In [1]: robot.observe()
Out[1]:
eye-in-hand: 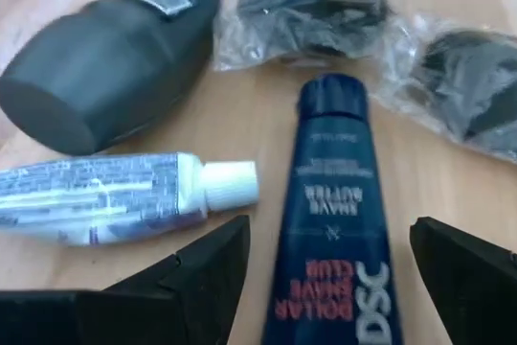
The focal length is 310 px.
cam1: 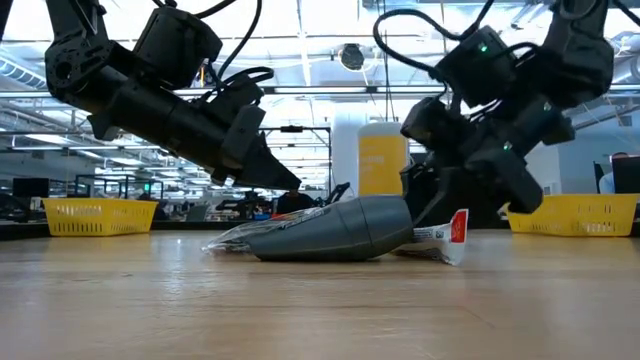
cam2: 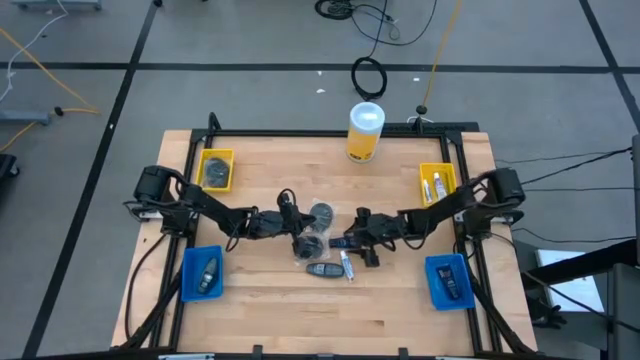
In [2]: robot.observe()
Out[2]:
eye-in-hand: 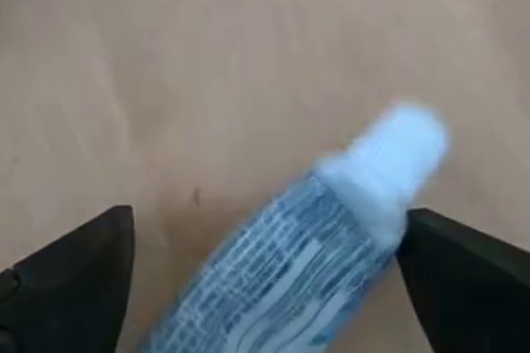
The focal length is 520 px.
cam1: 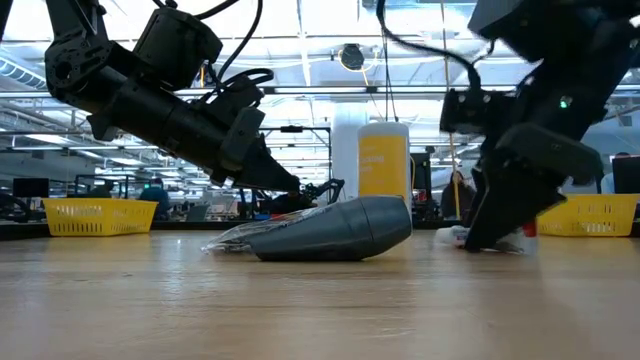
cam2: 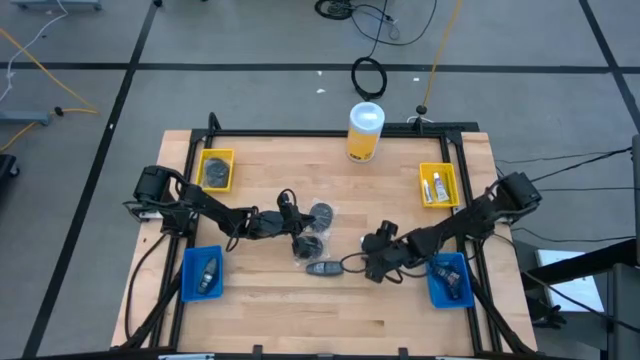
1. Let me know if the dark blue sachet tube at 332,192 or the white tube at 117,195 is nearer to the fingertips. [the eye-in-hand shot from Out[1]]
The dark blue sachet tube
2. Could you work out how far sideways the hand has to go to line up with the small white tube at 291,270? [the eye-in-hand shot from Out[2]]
Right 3 mm
